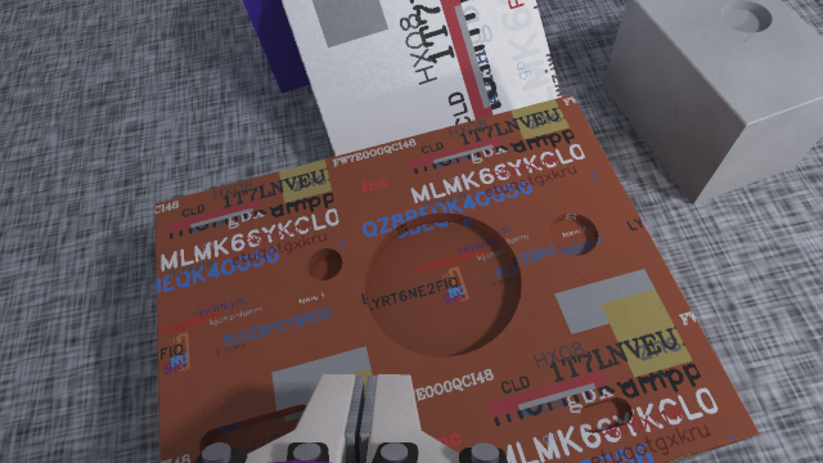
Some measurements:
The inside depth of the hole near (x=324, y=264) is 0.7 centimetres.
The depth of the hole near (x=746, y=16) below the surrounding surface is 0.4 centimetres.
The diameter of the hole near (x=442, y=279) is 4.7 centimetres.
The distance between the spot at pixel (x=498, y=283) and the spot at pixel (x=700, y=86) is 10.7 centimetres.
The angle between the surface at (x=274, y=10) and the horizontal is 90°.
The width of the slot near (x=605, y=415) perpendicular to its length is 0.7 centimetres.
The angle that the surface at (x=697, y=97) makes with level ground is 90°.
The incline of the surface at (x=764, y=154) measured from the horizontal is 90°.
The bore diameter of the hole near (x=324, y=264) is 1.1 centimetres.
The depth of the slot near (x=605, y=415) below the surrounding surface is 0.4 centimetres.
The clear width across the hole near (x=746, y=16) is 1.8 centimetres.
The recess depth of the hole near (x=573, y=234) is 0.4 centimetres.
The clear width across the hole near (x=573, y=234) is 1.5 centimetres.
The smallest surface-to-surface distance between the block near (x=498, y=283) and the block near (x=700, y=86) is 4.5 centimetres.
